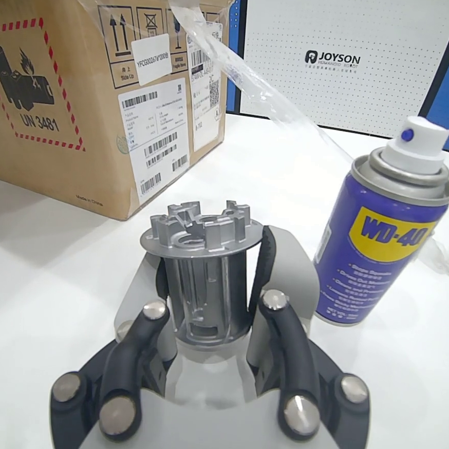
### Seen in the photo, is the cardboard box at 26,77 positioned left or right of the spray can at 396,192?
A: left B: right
A

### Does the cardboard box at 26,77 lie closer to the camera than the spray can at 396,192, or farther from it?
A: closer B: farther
B

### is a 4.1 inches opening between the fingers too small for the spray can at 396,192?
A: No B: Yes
A

